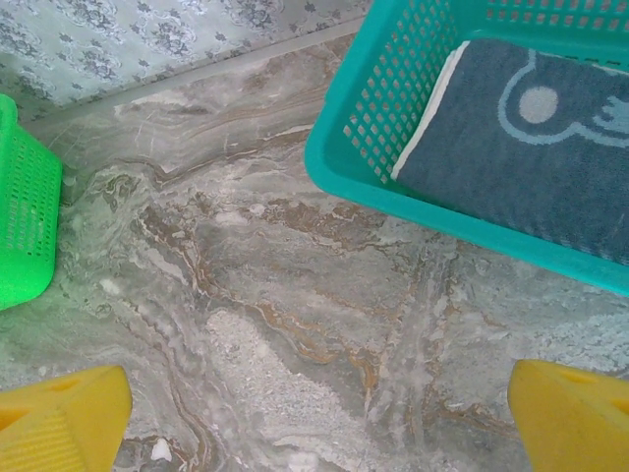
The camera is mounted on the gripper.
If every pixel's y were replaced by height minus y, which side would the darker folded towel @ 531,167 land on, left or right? right
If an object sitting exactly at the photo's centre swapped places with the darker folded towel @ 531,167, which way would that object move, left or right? right
